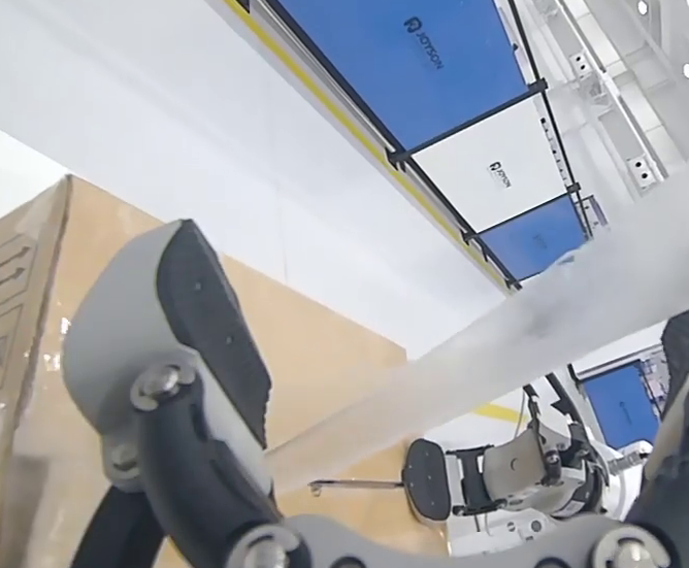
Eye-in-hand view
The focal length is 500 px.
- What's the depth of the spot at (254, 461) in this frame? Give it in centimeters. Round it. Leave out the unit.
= 9
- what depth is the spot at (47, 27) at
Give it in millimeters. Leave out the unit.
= 1311
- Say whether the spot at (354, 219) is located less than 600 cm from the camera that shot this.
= yes
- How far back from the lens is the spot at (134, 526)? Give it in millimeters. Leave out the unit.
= 91
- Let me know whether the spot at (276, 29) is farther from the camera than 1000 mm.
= yes
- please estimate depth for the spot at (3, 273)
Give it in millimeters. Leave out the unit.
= 229
